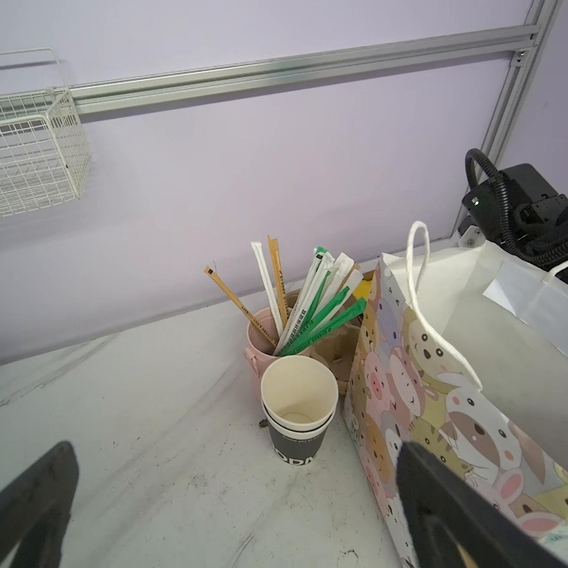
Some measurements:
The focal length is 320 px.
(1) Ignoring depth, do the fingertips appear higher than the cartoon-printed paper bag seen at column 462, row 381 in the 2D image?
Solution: no
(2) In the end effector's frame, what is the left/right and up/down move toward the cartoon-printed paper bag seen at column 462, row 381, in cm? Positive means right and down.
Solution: [14.7, 6.2]
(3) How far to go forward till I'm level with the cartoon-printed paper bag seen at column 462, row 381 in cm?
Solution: 9.6
